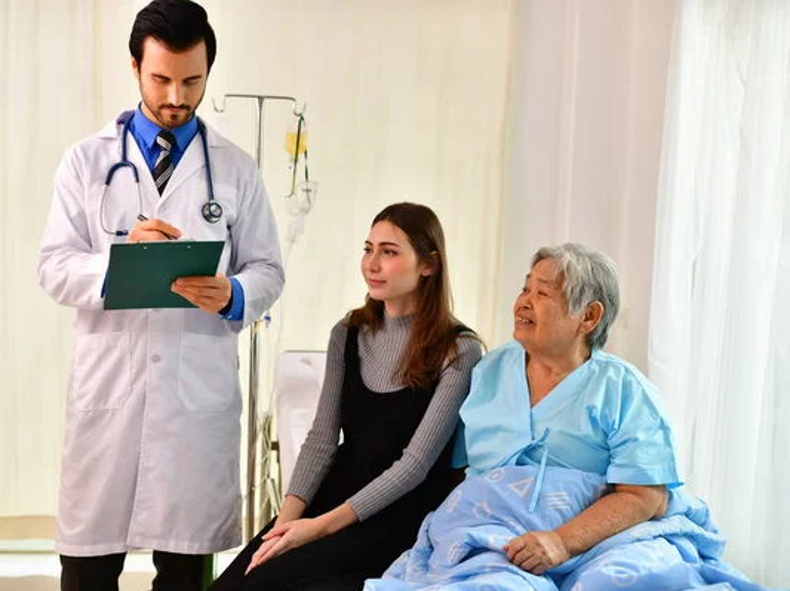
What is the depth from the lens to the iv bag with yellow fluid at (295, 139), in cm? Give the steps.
Edge pixels: (300, 119), (300, 157)
True size parallel to the image plane ≈ 12.1 cm
Size in the image = 157 − 119 = 38 px
Focal length ≈ 1020 px
Depth = focal length × true size / size in the image = 1020 × 12.1 / 38 = 324.8 cm
